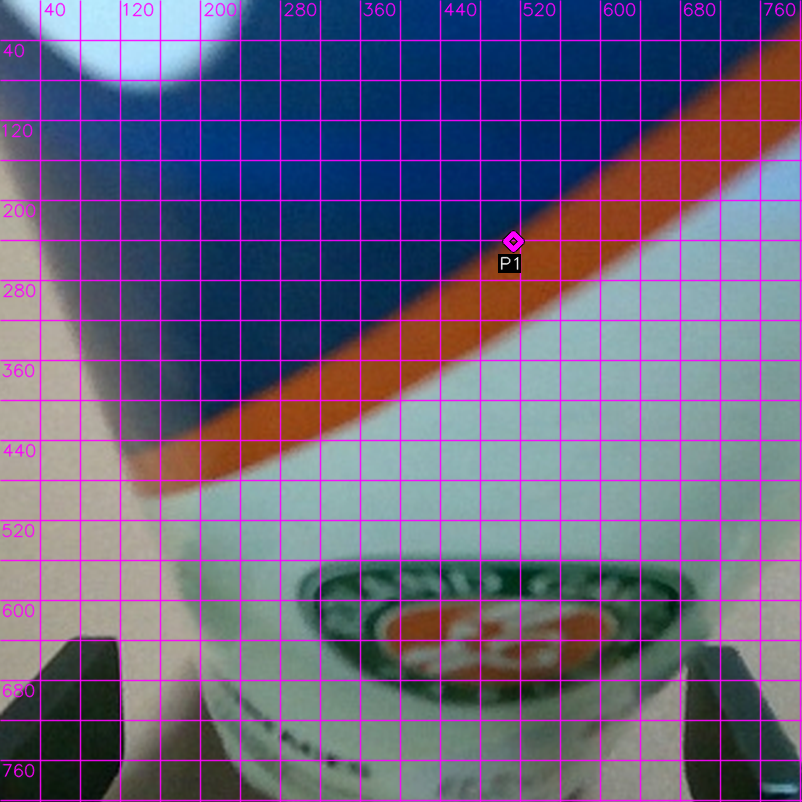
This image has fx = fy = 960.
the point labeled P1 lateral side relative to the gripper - right
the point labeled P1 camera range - 94 millimetres
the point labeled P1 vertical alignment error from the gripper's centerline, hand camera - up by 79 millimetres
